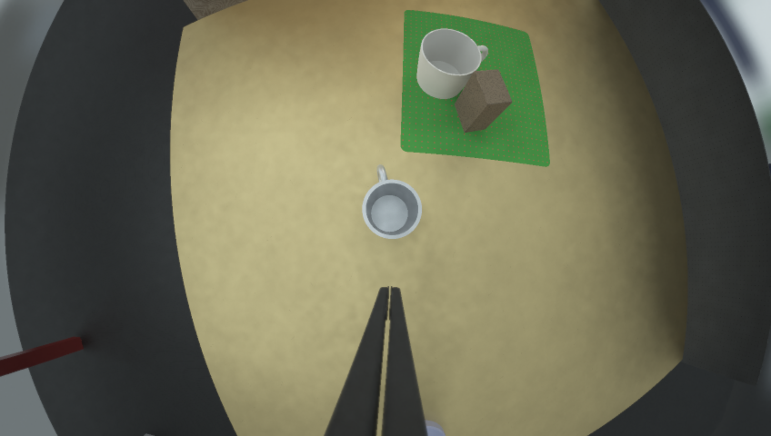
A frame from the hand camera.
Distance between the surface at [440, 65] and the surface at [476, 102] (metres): 0.140 m
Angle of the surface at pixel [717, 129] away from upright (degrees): 0 deg
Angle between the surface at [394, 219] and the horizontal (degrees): 0 deg
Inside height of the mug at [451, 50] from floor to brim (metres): 0.082 m
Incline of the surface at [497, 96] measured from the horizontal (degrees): 0 deg
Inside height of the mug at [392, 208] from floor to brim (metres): 0.061 m
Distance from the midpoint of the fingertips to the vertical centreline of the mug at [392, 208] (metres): 0.067 m
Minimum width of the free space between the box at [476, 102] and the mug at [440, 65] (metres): 0.008 m
